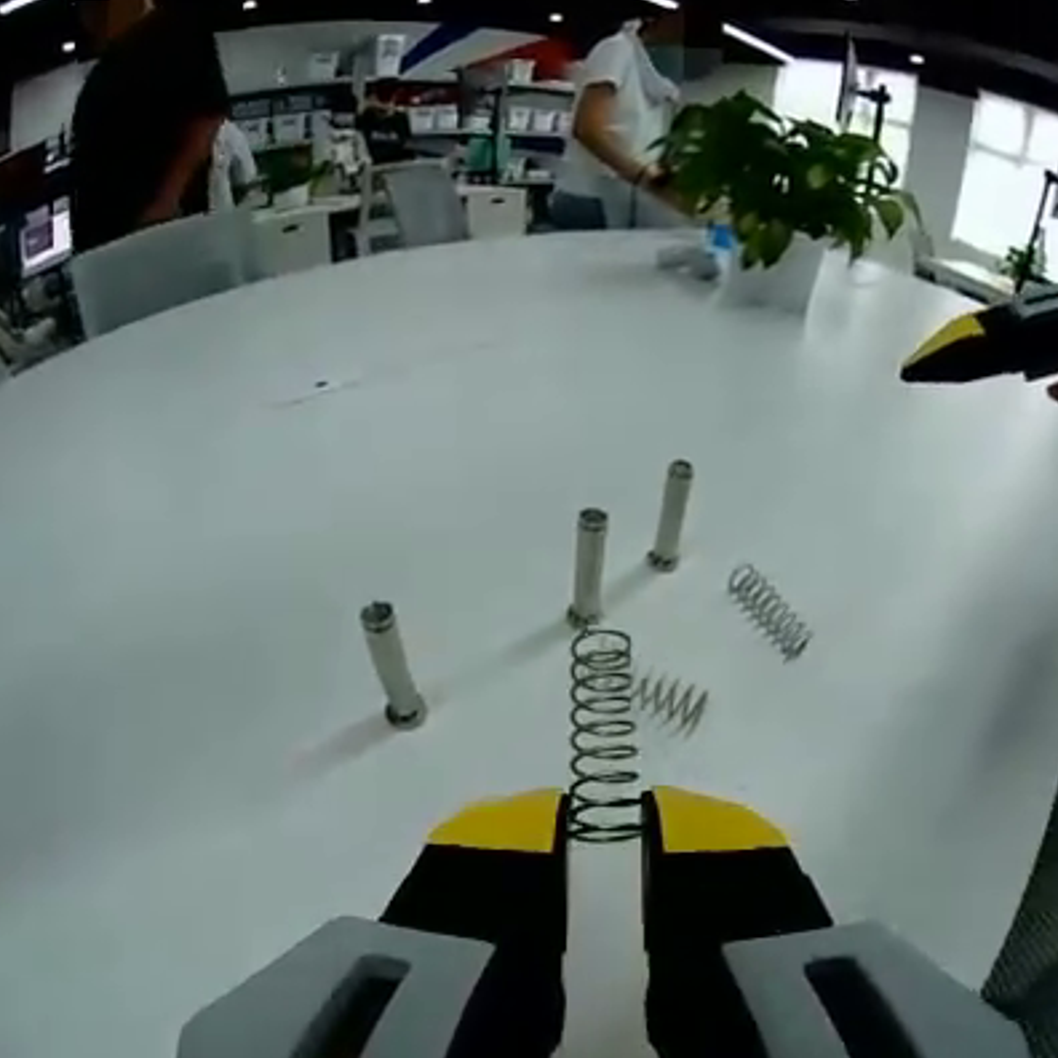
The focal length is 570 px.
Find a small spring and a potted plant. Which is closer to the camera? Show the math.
Small spring: pixel (674, 701), depth ≈ 22.8 cm
Potted plant: pixel (805, 188), depth ≈ 63.2 cm
Compare the depths: 22.8 < 63.2
Closer: small spring
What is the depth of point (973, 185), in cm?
339.6
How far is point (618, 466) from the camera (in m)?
0.371
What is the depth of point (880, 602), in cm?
28.8
